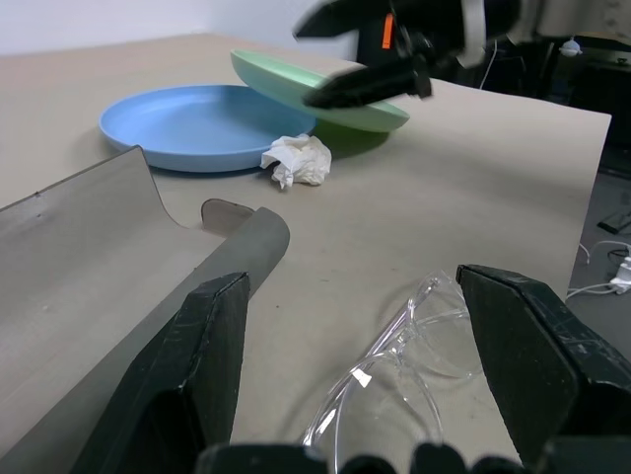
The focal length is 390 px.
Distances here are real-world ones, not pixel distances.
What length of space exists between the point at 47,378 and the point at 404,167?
25.8 centimetres

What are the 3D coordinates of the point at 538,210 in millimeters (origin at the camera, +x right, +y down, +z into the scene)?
(152, -19, 263)

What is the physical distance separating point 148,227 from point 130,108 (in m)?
0.199

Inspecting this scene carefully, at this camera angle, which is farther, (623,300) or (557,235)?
(623,300)

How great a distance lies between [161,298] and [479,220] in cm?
19.3

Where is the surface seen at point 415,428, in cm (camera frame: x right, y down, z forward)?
(3.4, 6.4, 13.0)

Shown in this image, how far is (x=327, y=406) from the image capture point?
0.134m

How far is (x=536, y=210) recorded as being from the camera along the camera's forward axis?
0.861 feet

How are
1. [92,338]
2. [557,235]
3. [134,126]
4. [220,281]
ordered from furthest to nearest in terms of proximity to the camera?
[134,126]
[557,235]
[92,338]
[220,281]

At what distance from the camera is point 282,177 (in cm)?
26.4

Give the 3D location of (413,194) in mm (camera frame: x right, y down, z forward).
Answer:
(68, -31, 270)

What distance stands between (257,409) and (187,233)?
108 mm

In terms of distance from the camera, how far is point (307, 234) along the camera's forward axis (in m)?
0.228

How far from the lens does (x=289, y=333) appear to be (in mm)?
169

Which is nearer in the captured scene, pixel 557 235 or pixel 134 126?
pixel 557 235

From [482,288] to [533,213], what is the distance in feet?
0.655

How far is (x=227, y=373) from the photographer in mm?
77

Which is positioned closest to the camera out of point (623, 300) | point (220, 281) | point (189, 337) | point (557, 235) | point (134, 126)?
point (189, 337)

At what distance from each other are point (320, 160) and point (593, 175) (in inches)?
9.17

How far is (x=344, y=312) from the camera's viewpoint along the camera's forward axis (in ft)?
0.586

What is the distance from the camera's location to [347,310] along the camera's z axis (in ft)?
0.587

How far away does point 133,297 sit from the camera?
0.177 meters

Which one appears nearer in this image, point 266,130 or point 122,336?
point 122,336
